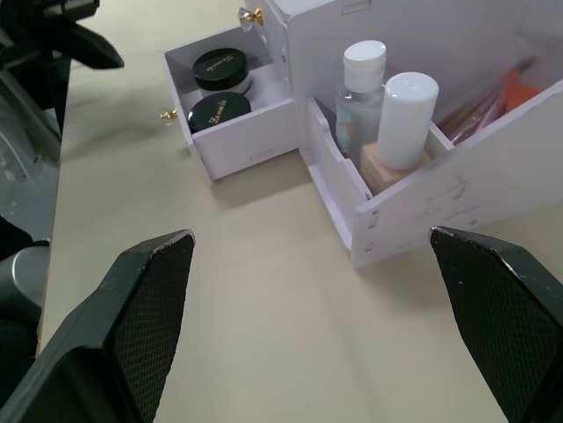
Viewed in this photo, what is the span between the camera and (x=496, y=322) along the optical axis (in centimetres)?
7.3

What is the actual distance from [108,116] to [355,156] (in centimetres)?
28.7

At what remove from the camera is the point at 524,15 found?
249 millimetres

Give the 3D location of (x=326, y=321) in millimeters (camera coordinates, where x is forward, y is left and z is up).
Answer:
(219, -29, -68)

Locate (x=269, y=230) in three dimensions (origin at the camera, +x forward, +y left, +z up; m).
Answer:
(0.264, 0.009, -0.014)

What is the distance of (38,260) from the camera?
39.3cm

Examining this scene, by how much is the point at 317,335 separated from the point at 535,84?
0.773ft

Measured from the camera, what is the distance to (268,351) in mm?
212

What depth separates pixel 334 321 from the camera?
218 millimetres

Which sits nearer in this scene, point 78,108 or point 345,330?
point 345,330

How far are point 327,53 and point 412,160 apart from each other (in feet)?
0.330

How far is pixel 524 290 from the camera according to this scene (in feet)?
0.210

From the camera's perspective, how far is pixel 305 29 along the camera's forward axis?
21.4 cm

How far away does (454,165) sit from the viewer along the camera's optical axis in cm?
17.5

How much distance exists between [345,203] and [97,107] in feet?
1.034

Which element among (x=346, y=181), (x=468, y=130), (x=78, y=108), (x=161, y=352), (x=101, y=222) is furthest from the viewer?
(x=78, y=108)

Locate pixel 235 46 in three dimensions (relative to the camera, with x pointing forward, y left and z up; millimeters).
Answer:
(348, 46, 166)

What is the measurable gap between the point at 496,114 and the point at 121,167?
31.5cm

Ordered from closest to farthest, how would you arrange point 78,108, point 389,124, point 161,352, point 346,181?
point 161,352, point 389,124, point 346,181, point 78,108

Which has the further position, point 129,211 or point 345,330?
point 129,211

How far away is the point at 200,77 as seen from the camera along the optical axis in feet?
1.046

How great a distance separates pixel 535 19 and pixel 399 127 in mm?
176

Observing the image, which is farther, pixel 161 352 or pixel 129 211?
pixel 129 211
